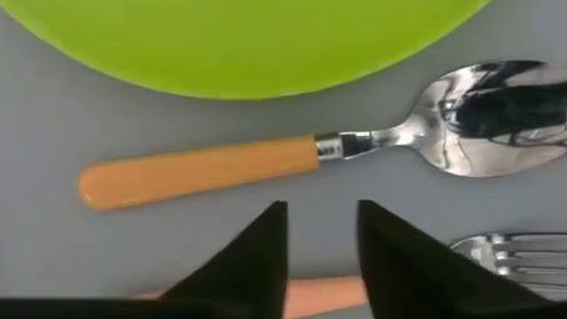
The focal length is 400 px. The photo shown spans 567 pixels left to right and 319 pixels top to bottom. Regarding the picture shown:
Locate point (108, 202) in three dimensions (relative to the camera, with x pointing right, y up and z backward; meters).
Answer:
(-0.069, -0.017, -0.158)

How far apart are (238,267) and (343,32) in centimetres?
10.1

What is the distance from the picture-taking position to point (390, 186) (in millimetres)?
158

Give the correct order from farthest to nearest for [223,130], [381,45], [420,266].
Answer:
[223,130] → [381,45] → [420,266]

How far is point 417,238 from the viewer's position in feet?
0.266

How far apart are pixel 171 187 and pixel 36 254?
0.070m

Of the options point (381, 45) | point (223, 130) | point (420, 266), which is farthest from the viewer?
point (223, 130)

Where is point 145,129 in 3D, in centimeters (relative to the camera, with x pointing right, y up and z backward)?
(-5.6, 1.2, -16.1)

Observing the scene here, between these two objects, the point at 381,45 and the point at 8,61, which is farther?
the point at 8,61

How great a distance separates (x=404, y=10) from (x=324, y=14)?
28 mm

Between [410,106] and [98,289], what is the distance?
149 millimetres

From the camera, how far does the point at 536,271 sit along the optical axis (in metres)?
0.156

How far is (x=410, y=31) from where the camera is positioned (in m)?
0.136

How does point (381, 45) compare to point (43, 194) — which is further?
point (43, 194)

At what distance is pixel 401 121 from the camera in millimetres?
155

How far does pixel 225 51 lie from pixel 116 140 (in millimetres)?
59

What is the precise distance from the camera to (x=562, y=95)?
14.6cm

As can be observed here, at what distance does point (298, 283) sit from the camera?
0.521 feet

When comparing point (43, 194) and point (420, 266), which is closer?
point (420, 266)

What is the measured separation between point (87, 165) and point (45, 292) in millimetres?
59

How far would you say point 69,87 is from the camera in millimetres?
161

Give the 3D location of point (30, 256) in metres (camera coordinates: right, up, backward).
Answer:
(-0.108, -0.041, -0.170)

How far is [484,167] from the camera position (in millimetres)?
150
